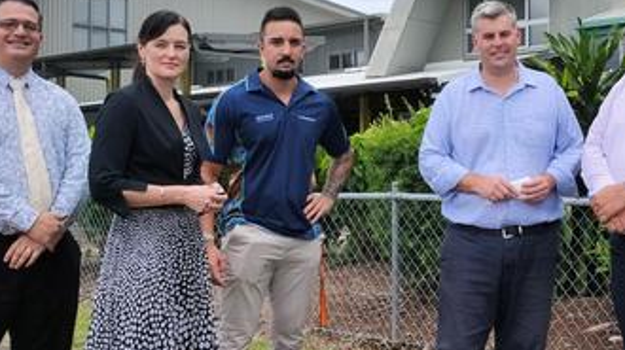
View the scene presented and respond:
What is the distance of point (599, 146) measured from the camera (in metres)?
3.95

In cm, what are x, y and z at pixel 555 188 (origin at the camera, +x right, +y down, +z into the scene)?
(101, 6, 396)

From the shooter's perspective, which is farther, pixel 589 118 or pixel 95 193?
pixel 589 118

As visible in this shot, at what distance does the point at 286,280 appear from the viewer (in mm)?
4604

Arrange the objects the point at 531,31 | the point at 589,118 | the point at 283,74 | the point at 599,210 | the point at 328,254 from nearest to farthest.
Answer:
the point at 599,210
the point at 283,74
the point at 589,118
the point at 328,254
the point at 531,31

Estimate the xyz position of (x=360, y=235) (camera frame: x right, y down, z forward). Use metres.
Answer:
(0.42, 0.52, 8.29)

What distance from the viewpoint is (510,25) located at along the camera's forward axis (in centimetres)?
407

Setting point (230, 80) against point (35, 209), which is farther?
point (230, 80)

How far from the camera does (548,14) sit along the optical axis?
828 inches

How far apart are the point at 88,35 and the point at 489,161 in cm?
2697

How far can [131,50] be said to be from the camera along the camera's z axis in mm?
22608

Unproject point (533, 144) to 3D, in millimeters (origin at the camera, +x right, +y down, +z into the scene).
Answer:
(932, -126, 4015)

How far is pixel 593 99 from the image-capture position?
6.51 metres

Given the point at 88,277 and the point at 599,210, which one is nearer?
the point at 599,210

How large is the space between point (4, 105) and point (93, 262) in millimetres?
7932

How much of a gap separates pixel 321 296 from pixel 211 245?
3.41m

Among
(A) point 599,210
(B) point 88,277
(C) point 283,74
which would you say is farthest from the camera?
(B) point 88,277

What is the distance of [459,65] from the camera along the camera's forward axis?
844 inches

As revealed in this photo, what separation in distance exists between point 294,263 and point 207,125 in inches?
30.5

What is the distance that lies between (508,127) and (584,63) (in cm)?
275

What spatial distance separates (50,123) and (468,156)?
5.73ft

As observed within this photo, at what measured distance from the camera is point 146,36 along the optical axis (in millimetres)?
3933

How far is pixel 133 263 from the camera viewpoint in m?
3.78
